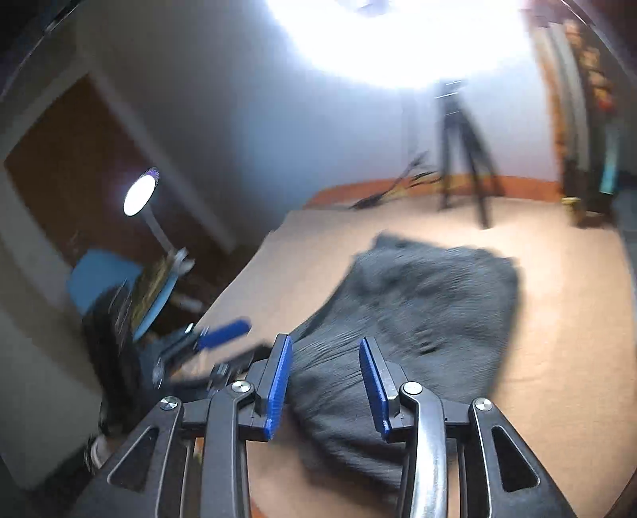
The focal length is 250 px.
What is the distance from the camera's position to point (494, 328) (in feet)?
0.557

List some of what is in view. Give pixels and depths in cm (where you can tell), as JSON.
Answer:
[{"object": "desk lamp", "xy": [139, 195], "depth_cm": 51.9}, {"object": "table", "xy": [557, 358]}, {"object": "blue chair", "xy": [99, 279]}]

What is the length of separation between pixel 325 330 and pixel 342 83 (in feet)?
1.328

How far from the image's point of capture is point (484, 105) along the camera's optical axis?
23.6 cm

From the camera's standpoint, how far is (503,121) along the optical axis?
233 millimetres

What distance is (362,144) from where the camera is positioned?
0.431 meters

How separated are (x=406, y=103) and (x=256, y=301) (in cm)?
45.6

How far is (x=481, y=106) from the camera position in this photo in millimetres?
240

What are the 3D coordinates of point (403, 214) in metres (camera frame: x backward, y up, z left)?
(-0.380, 0.098, -0.136)

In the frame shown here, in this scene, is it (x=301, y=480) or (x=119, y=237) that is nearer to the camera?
(x=301, y=480)

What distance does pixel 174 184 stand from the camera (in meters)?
1.158

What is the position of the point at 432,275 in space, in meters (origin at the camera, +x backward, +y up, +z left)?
(-0.223, 0.000, -0.109)

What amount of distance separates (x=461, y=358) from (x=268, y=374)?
0.170m

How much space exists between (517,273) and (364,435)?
0.203 m

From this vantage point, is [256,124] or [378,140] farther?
[256,124]

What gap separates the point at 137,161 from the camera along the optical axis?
1.011 metres

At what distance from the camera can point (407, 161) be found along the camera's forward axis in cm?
39.3

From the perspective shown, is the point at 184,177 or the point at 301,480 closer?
the point at 301,480
